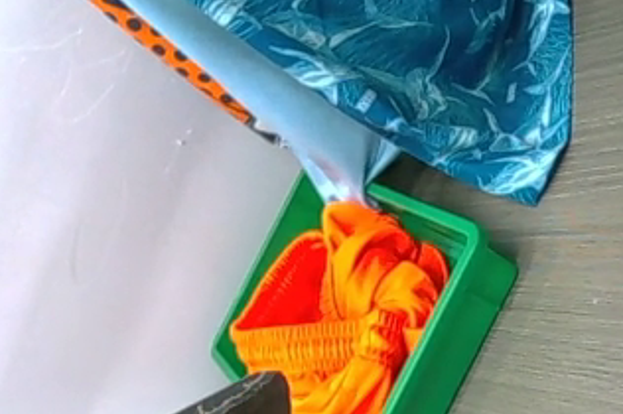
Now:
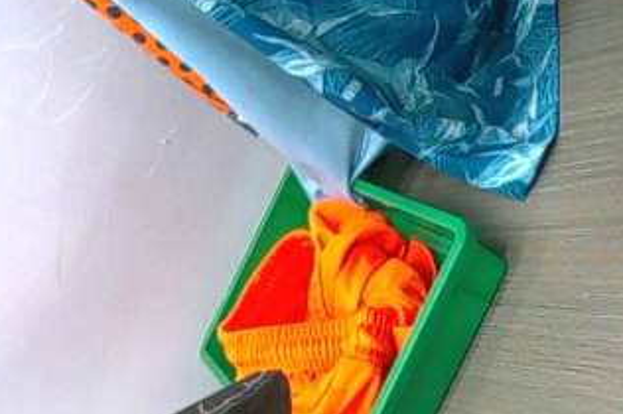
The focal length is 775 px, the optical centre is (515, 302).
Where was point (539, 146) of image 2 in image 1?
[551, 153]
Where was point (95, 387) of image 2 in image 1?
[107, 384]
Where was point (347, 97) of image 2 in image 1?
[362, 108]
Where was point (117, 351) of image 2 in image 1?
[129, 349]
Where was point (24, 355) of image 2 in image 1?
[38, 351]
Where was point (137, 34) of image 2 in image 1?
[156, 46]
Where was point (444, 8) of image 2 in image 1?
[454, 20]
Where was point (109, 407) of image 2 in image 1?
[120, 404]
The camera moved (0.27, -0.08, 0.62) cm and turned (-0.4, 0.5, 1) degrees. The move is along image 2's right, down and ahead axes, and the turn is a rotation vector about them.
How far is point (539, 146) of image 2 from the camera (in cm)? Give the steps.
Same point in image 1: (551, 153)
Lens distortion: small
With the camera's turn undone = (551, 153) rotated by (0.4, -0.5, -1) degrees = (542, 147)
Disparity in x = 542 − 539 = 3 px, too small to triangulate
Depth ≈ 63.1 cm
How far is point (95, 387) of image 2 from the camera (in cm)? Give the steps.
Same point in image 1: (107, 384)
Lens distortion: small
With the camera's turn undone = (107, 384) rotated by (0.4, -0.5, -1) degrees = (100, 386)
Disparity in x = 100 − 95 = 5 px, too small to triangulate
Depth ≈ 82.2 cm
